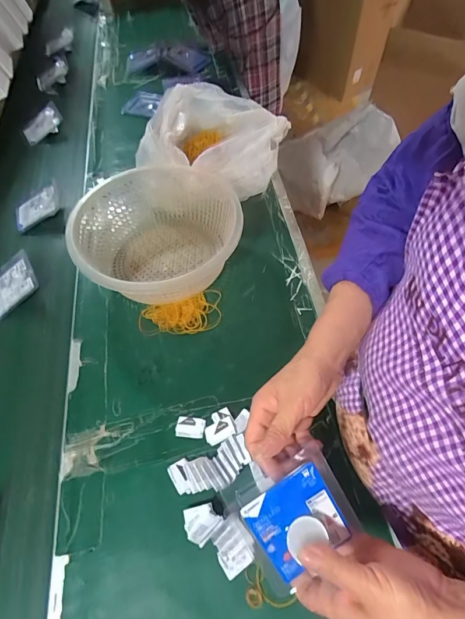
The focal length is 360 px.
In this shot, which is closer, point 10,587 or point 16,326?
point 10,587

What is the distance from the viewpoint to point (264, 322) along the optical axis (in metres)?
0.59

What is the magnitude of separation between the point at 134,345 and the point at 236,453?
23.3 cm

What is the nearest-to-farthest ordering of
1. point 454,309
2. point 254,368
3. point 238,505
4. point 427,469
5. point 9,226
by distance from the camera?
point 454,309 → point 427,469 → point 238,505 → point 254,368 → point 9,226

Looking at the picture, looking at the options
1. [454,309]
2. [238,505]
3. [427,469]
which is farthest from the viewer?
[238,505]

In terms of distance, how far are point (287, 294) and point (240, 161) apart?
26.8 centimetres

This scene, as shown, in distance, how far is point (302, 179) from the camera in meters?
1.49

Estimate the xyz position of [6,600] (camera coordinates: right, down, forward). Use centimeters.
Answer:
(-26.9, 34.8, 45.1)

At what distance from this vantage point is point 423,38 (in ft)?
3.84

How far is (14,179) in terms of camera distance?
0.86 m

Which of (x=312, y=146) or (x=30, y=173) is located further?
(x=312, y=146)

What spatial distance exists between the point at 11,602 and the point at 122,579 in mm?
154

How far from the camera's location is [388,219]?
36.4 cm

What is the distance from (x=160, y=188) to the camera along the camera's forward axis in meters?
0.67

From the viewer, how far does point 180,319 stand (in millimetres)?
579

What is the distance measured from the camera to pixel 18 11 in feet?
3.46

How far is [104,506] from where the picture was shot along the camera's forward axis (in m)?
0.46

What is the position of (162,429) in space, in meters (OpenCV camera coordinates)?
(-0.097, 0.168, 0.509)

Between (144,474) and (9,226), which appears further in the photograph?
(9,226)

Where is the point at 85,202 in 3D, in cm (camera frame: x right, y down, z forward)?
(-25.1, -18.5, 61.7)

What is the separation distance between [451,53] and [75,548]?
1.67 metres

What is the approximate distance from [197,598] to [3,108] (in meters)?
1.06

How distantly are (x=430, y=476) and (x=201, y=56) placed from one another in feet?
4.15
